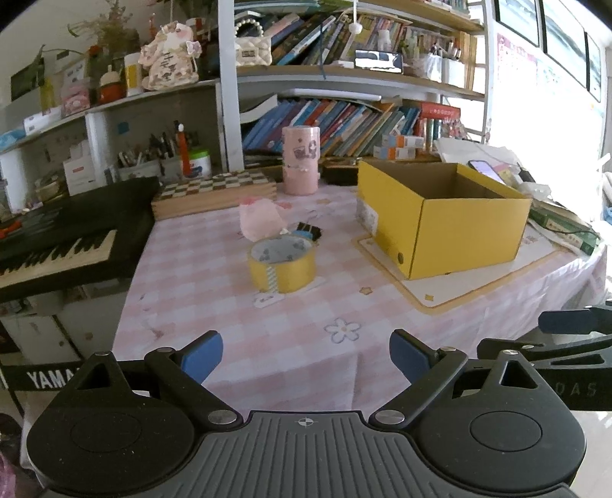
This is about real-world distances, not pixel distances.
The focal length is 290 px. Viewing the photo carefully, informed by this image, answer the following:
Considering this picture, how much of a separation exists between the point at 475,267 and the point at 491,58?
0.965 m

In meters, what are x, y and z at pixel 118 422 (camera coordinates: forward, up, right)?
(0.049, -0.037, -0.045)

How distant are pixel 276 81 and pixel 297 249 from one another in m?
0.700

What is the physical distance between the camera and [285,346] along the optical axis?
29.0 cm

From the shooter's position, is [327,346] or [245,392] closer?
[245,392]

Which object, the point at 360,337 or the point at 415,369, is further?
the point at 360,337

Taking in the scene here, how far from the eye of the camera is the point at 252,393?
0.267m

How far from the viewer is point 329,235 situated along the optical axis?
49.5 centimetres

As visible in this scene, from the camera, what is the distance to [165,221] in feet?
1.869

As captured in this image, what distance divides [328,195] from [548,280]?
1.719ft

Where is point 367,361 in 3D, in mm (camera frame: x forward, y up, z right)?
(296, -106, 65)

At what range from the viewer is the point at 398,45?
2.353ft

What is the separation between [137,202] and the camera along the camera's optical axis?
564 mm

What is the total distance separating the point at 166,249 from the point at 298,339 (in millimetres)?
315

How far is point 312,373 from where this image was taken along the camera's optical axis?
0.278 meters

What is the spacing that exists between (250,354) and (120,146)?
921 mm

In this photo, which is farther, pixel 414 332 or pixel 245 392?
pixel 414 332

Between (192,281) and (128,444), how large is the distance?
36.7cm

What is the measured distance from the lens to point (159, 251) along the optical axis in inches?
18.31

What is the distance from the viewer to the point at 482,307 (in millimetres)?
336

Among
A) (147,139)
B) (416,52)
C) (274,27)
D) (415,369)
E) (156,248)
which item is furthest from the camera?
(147,139)

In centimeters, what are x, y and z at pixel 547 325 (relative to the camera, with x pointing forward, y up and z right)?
(17.3, -5.1, 20.0)

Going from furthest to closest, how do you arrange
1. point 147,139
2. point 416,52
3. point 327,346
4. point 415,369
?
point 147,139 → point 416,52 → point 327,346 → point 415,369
